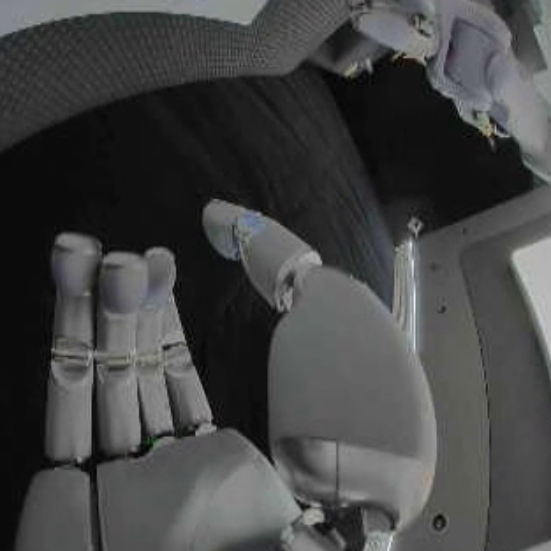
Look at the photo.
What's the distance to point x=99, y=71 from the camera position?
166 mm
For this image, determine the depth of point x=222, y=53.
334 mm
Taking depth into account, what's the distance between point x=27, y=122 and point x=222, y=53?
312 mm
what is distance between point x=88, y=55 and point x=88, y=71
19 mm
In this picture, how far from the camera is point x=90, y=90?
177 mm
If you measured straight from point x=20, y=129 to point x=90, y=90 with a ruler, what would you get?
84 mm
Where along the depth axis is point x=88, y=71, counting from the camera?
154 mm
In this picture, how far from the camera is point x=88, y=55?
139 mm
